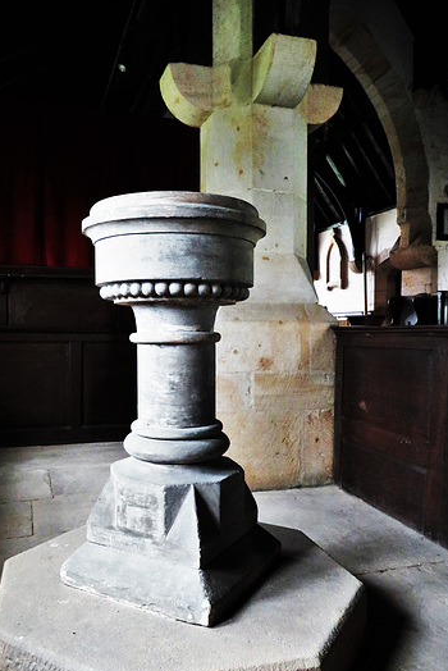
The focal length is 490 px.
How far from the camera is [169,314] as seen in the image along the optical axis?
1189mm

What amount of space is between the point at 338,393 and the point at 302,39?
1.67 meters

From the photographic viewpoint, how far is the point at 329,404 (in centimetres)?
248

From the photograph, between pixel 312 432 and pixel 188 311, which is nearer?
pixel 188 311

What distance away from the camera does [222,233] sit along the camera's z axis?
3.70 feet

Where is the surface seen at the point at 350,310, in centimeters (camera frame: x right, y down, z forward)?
(292, -57, 1149)

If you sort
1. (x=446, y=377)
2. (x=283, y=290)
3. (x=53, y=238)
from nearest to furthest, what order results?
(x=446, y=377)
(x=283, y=290)
(x=53, y=238)

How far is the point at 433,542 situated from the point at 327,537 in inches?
15.2

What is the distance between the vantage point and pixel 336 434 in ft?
8.13

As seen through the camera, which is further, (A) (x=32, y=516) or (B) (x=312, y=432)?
(B) (x=312, y=432)

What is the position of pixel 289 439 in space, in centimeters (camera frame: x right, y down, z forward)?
(32, 51, 238)

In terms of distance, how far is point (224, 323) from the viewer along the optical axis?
2278 millimetres

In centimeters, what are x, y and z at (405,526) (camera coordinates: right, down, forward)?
(72, 76, 195)

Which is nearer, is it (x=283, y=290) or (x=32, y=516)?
(x=32, y=516)

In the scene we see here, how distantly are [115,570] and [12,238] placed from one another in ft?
13.2

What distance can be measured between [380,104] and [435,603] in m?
6.09

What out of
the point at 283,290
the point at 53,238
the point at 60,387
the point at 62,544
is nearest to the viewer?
the point at 62,544

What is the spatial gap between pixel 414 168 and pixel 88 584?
6828mm

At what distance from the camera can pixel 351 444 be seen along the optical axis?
92.7 inches

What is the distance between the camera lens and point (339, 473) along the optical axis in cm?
243

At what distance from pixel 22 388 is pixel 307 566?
275cm

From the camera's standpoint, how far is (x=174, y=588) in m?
1.04

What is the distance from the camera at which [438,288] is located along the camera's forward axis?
24.6ft
